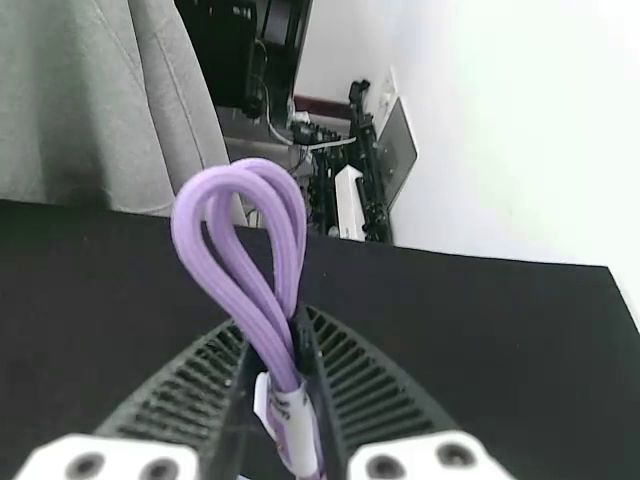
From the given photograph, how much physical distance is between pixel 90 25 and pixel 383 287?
0.387 m

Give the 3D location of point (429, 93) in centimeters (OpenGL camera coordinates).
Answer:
(30.2, 36.7, -117.8)

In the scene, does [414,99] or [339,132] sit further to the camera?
[339,132]

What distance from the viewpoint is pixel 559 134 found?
0.712 m

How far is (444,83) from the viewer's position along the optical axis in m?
1.102

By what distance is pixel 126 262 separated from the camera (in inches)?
17.27

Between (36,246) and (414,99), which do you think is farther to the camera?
(414,99)

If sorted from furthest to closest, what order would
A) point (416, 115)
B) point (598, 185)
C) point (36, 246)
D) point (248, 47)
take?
point (248, 47), point (416, 115), point (598, 185), point (36, 246)

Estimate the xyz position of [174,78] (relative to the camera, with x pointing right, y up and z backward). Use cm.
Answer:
(-15.6, 17.6, -51.0)

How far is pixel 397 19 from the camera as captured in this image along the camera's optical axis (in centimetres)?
143.8

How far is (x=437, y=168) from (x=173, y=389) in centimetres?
107.5

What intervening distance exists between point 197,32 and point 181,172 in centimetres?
116.2

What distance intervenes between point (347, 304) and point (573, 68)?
541 millimetres

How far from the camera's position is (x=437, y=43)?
1154 millimetres

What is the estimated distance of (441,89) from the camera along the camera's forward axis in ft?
3.666

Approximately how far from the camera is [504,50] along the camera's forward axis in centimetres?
87.4

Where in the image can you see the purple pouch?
(243, 224)

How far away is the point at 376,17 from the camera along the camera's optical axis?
158.3 centimetres
